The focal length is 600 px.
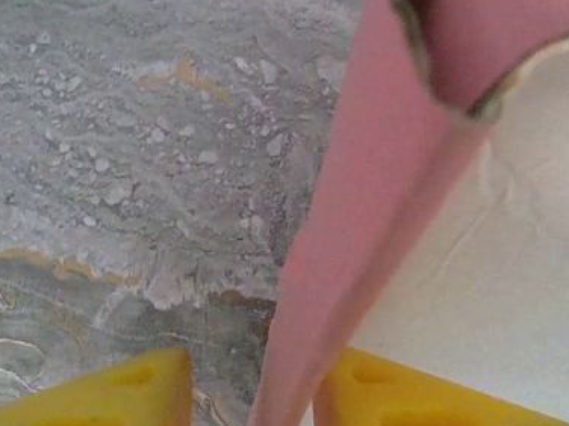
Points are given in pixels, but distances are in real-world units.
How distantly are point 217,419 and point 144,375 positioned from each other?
0.07m

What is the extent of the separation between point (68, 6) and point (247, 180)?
0.06 meters

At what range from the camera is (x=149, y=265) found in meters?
0.14

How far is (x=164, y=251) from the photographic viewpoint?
138 mm

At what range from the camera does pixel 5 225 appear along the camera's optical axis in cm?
13.5

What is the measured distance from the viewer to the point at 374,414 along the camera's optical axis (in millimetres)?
71

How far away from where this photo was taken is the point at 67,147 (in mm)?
133

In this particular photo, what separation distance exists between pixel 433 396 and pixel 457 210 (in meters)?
0.06

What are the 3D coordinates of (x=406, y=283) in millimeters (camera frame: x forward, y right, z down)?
(137, 27, 15)

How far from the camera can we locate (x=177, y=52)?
0.434 feet

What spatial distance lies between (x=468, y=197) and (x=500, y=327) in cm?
3.1

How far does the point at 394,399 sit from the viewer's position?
0.246ft

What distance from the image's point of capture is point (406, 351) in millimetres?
141

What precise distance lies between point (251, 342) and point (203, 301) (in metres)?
0.01

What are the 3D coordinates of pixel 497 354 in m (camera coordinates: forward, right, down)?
(0.141, 0.048, 0.032)

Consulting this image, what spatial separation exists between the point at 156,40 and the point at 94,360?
7.7cm

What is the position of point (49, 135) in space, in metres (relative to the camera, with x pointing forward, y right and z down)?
(0.133, -0.055, -0.018)

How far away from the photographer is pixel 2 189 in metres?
0.13
